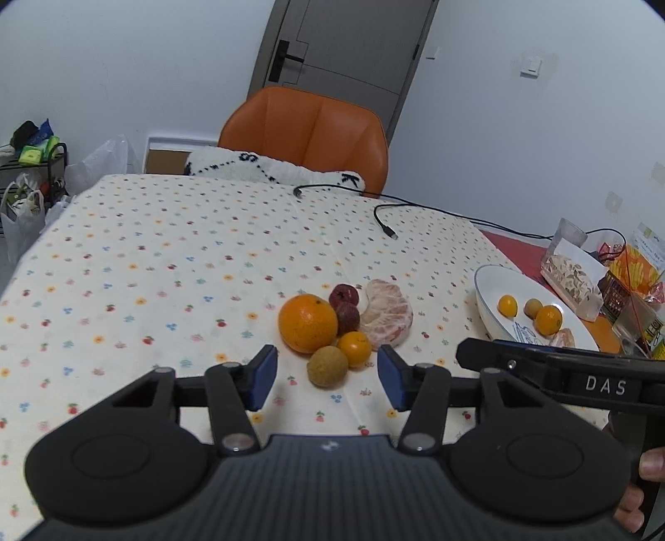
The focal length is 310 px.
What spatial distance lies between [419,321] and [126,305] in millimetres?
258

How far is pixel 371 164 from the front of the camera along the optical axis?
80.1cm

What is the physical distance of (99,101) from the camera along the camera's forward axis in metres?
1.065

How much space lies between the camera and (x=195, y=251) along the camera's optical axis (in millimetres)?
280

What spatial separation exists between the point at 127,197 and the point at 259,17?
143.7 centimetres

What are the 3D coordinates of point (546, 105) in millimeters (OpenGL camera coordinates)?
(803, 640, -797)

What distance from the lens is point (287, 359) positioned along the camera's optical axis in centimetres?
20.8

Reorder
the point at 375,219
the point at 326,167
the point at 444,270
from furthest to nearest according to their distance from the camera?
1. the point at 326,167
2. the point at 375,219
3. the point at 444,270

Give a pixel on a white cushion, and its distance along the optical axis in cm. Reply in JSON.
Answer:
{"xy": [270, 170], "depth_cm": 75.0}

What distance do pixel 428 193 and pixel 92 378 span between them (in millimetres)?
1541

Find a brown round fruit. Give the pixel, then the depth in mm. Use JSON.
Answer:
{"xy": [327, 366], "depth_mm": 188}

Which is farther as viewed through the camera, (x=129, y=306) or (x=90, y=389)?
(x=129, y=306)

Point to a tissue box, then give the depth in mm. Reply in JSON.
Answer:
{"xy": [571, 276], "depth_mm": 457}

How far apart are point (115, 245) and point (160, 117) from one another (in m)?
1.459

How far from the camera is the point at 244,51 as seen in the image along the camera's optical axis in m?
1.208

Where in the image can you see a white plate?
(490, 310)

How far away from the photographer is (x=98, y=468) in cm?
4.0

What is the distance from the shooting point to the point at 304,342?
0.201 m

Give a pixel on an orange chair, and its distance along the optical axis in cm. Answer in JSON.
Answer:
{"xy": [305, 133], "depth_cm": 83.4}

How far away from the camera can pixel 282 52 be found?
126.0 centimetres

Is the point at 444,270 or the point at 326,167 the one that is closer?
the point at 444,270

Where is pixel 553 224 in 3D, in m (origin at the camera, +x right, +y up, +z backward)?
(0.763, 0.182, -0.843)
